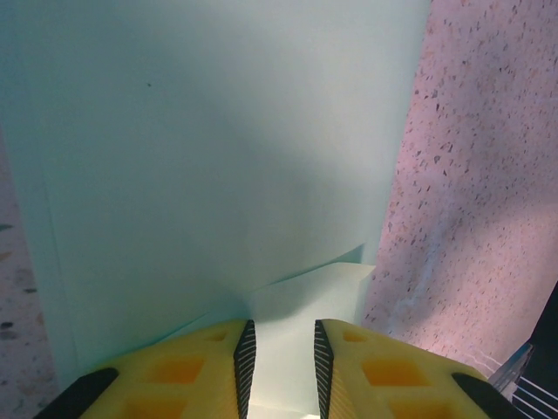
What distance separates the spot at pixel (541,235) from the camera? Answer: approximately 0.305 m
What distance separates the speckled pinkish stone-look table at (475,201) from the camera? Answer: approximately 0.170 m
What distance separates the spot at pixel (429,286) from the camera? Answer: approximately 0.170 m
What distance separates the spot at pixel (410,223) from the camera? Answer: approximately 0.133 m
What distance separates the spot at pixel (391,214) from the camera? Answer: approximately 0.122 m
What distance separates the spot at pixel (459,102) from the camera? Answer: approximately 0.125 m
